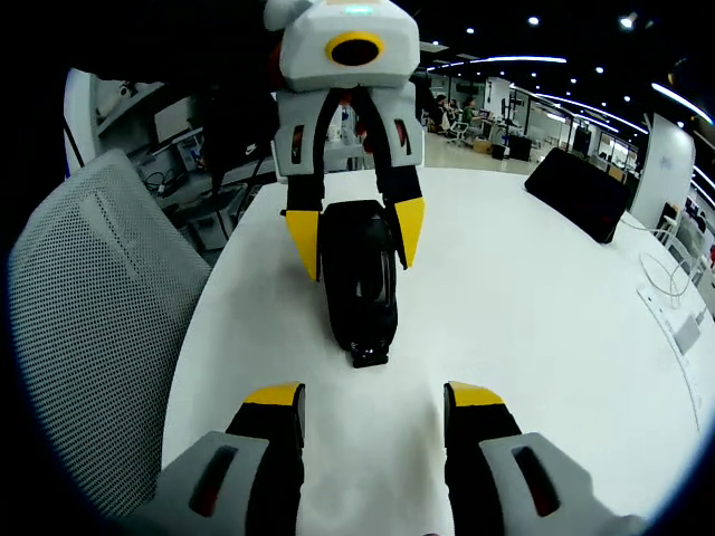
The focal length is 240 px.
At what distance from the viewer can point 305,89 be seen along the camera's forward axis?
10.7 cm

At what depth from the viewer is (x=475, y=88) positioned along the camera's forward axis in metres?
3.65

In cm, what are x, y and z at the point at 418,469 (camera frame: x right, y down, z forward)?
(3.0, 11.2, 9.9)

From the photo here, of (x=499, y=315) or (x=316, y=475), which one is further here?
(x=499, y=315)

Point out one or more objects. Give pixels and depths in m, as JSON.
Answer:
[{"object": "hook", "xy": [368, 355], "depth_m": 0.147}, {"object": "tape measure", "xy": [358, 280], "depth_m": 0.130}]

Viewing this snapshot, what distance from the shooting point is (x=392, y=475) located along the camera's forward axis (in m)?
0.10

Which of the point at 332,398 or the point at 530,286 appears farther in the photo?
the point at 530,286

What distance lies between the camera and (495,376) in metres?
0.14

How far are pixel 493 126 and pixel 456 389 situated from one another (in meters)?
4.63

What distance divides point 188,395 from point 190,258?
161mm

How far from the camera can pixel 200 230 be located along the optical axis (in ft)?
4.09

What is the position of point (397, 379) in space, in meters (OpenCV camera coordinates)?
(0.021, 0.071, 0.147)

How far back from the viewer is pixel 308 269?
0.492 feet

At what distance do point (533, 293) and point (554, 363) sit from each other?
0.269 feet

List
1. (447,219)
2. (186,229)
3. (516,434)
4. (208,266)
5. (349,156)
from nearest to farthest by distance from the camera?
1. (516,434)
2. (208,266)
3. (447,219)
4. (349,156)
5. (186,229)

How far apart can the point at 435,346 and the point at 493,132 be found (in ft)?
14.89

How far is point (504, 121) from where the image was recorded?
3.40 m

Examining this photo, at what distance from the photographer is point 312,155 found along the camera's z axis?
127 mm
